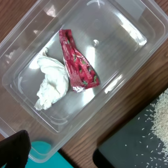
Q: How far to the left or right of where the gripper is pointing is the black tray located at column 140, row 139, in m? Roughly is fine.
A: right by 0.09 m
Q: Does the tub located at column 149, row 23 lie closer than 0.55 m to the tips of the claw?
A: yes
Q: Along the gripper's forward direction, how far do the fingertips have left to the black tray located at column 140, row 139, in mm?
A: about 192 mm
